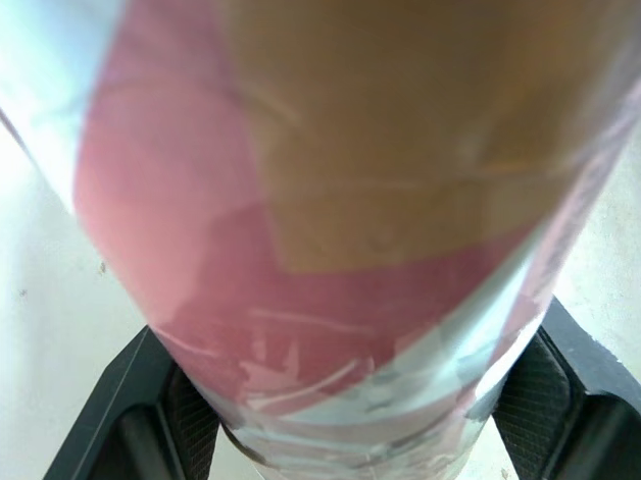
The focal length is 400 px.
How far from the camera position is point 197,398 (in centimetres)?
7.0

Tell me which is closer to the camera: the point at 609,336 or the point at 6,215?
the point at 609,336

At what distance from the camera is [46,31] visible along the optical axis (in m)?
0.049

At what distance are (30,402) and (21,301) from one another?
1.37 inches

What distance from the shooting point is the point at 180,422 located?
66 millimetres

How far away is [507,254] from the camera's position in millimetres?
61

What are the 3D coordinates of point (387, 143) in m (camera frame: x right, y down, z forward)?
(0.008, -0.011, 0.047)

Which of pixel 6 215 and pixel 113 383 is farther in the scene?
pixel 6 215

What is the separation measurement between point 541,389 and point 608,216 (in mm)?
82

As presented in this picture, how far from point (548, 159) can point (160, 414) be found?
77 mm

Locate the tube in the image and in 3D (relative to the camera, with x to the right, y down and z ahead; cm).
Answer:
(332, 221), at (0.1, -0.2, 4.8)

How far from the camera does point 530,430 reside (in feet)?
0.223

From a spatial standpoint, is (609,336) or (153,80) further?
(609,336)

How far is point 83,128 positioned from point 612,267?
5.36 inches

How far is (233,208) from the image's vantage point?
0.049 metres

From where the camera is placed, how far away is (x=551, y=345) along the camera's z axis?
0.065 m

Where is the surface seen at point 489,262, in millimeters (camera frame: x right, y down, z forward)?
(24, 3, 57)

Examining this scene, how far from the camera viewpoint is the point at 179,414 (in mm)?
66
